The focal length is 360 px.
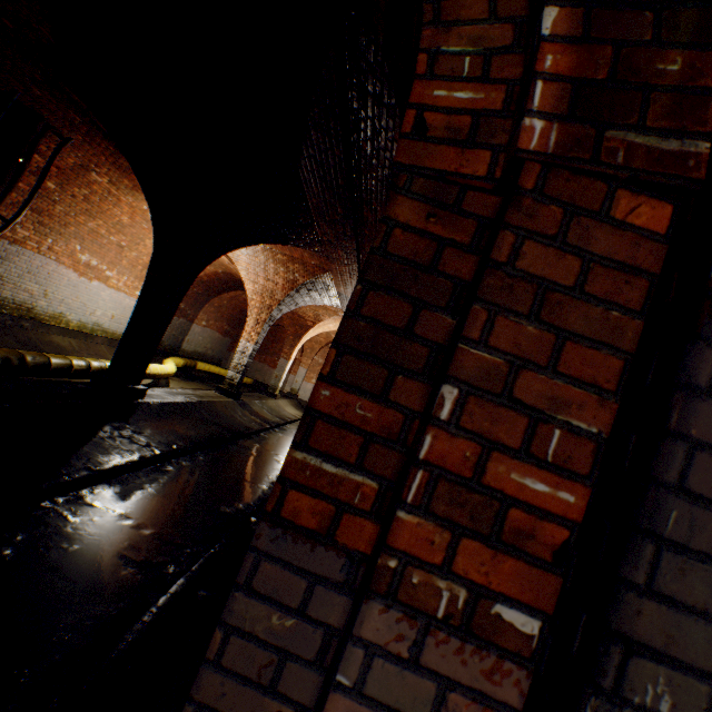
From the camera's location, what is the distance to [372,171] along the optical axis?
460 cm

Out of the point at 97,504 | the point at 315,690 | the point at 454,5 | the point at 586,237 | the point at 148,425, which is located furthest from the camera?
the point at 148,425

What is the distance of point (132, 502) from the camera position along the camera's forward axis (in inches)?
158

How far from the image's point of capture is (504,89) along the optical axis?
0.97m

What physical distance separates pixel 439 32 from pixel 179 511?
4.81 meters

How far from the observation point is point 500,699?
70 cm

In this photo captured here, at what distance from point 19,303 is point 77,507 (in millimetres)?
8359

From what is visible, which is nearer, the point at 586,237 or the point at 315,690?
the point at 586,237

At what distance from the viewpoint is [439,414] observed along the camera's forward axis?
767 millimetres

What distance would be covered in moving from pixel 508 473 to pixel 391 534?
0.28 metres

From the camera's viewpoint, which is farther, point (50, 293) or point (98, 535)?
point (50, 293)

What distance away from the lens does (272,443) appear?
373 inches

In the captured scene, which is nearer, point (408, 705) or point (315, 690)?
point (408, 705)

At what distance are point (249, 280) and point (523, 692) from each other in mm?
11292

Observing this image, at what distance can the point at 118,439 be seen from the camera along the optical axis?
5.12 metres

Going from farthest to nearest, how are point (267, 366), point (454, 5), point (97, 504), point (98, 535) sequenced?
point (267, 366) → point (97, 504) → point (98, 535) → point (454, 5)

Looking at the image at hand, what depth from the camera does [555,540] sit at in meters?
0.73

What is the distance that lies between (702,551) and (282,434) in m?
11.2

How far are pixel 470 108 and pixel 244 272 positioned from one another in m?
10.7

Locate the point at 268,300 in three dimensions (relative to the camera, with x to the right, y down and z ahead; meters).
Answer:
(-2.73, -1.72, 11.12)

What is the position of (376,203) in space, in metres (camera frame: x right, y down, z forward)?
(0.30, -2.24, 5.22)

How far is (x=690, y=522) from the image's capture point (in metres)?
0.63

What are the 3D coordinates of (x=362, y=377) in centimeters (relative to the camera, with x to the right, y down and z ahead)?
(2, 6, 94)
